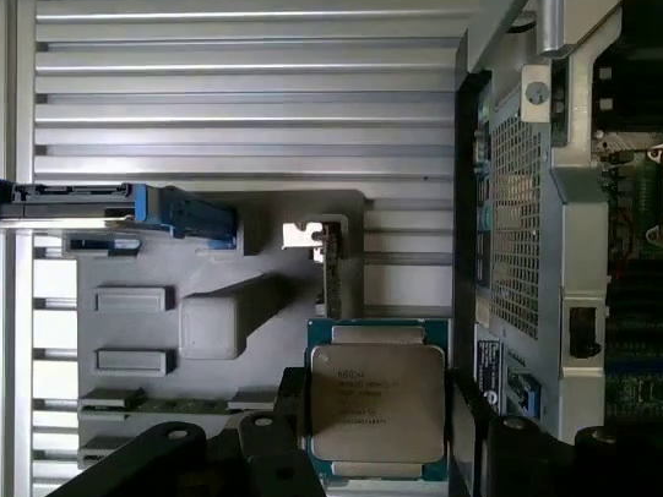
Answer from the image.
the spot at (x=318, y=36) depth (from camera) - 35 cm.
the spot at (x=121, y=205) depth from viewpoint - 21 cm.
the spot at (x=326, y=452) vs the spot at (x=228, y=102) nearer - The spot at (x=326, y=452).
